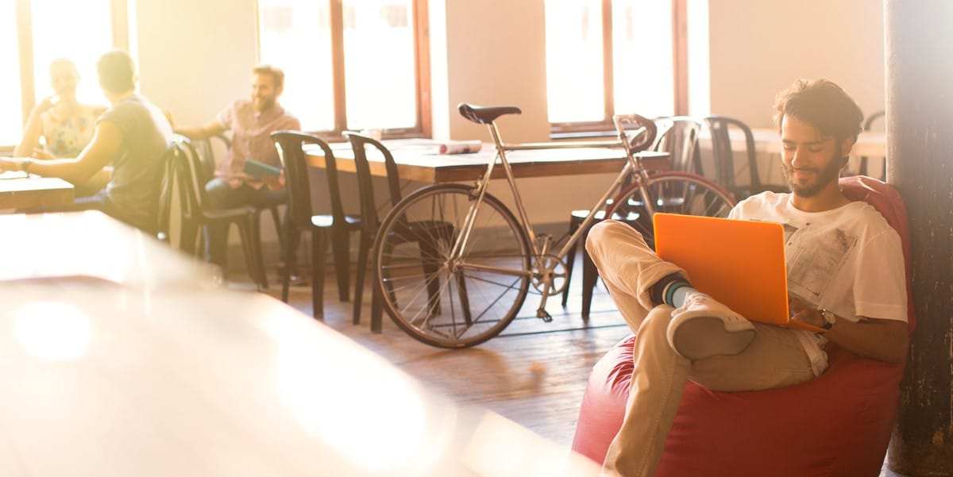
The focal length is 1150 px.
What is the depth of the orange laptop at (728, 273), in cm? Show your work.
Edges: (655, 213), (824, 330)
Actual size ≈ 44.6 cm
Apparent size = √((824 − 655)² + (330 − 213)²) = 206 px
Distance = focal length × actual size ÷ apparent size = 1150 × 44.6 ÷ 206 = 249.0 cm
